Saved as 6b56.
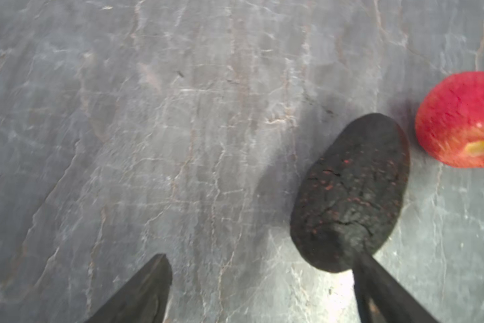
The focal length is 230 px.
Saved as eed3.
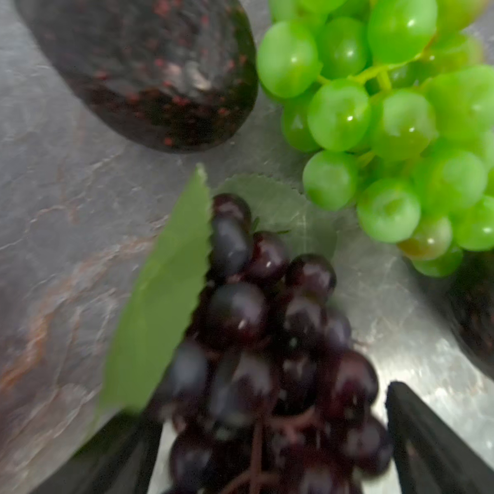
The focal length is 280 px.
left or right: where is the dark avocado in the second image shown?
left
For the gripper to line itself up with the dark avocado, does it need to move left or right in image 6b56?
right
